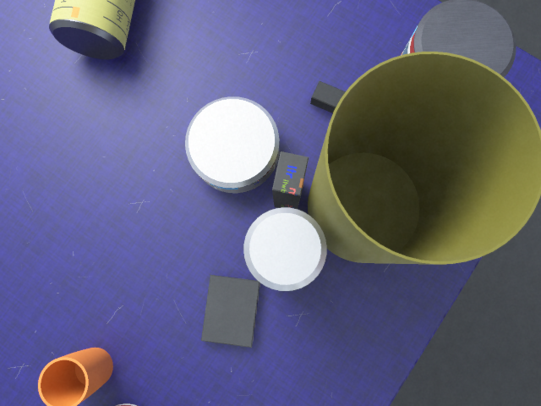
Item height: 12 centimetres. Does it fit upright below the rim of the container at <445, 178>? yes
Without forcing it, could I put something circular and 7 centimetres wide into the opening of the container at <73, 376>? no
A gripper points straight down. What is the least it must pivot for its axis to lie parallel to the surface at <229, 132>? 90°
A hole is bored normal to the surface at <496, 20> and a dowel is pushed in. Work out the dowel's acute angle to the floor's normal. 0°
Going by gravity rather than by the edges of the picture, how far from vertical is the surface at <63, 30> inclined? 1°
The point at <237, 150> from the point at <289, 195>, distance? 8 centimetres
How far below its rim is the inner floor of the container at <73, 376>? 5 centimetres
